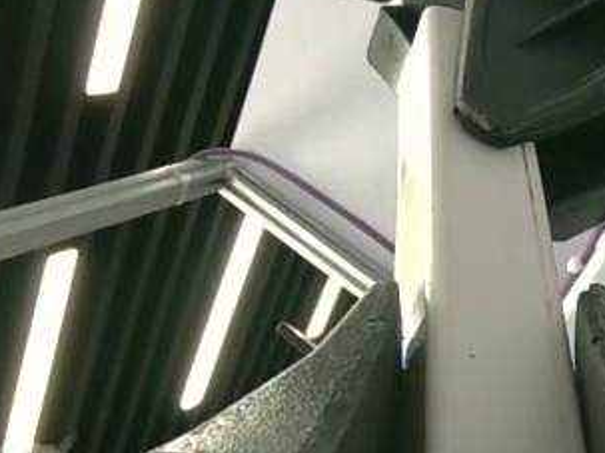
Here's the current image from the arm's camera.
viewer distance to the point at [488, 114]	17.7 centimetres.
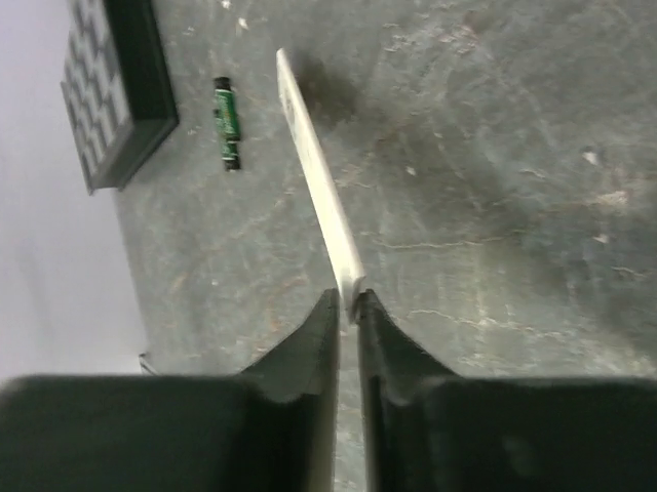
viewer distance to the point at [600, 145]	12.1 centimetres.
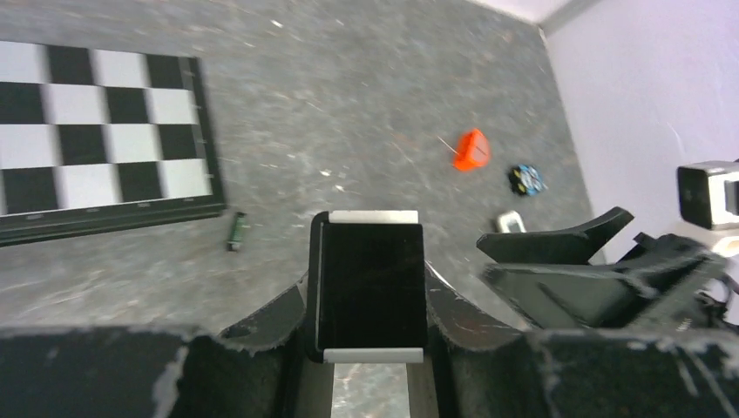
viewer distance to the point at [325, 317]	7.2 centimetres.
